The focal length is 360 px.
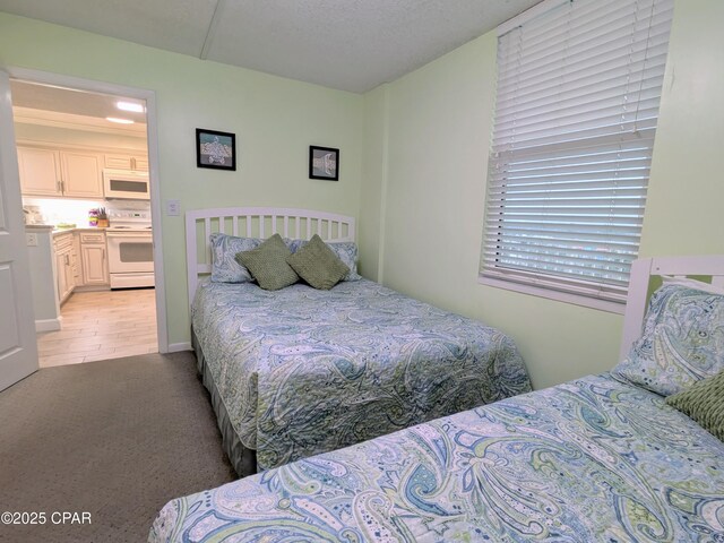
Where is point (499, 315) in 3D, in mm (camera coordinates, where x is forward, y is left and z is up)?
(2225, -858, -272)

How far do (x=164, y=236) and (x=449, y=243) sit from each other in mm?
2248

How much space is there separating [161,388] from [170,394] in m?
0.12

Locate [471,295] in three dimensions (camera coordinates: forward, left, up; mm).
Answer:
(2416, -740, -165)

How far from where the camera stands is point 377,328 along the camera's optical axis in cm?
180

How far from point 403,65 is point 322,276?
1.75m

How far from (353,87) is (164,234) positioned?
2118 millimetres

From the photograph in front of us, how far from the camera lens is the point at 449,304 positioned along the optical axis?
8.53 ft

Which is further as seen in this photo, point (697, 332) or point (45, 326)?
point (45, 326)

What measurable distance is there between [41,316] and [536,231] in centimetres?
434

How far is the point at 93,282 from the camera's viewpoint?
204 inches

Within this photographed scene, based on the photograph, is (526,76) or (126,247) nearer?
(526,76)

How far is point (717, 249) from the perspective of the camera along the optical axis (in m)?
1.24

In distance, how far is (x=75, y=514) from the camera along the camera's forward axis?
1386 mm

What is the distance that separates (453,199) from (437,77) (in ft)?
3.03

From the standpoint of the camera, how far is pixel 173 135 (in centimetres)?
280

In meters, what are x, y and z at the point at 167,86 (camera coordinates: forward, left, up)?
(2.75, 1.50, 1.43)

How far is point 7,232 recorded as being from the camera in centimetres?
232

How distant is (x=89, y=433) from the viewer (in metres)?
1.89

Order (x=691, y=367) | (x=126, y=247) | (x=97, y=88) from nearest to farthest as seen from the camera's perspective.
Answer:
(x=691, y=367), (x=97, y=88), (x=126, y=247)

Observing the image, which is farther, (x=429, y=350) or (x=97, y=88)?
(x=97, y=88)

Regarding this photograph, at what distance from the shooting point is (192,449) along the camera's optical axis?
1799 mm

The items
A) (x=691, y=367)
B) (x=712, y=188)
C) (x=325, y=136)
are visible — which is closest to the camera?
(x=691, y=367)
